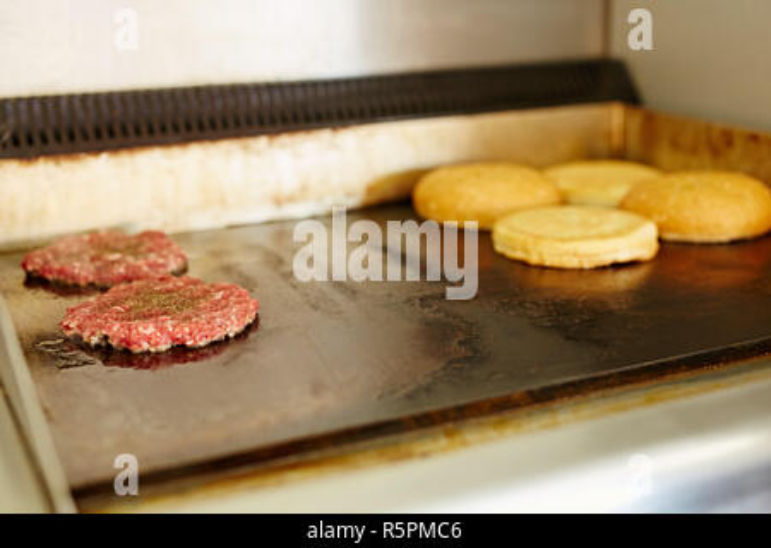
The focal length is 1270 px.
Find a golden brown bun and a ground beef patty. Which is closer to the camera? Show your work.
Golden brown bun: pixel (574, 237), depth ~ 82.0 cm
Ground beef patty: pixel (161, 314), depth ~ 71.4 cm
Comparison: 71.4 < 82.0
Answer: ground beef patty
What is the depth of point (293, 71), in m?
0.941
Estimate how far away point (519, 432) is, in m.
0.626
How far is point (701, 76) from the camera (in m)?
0.968
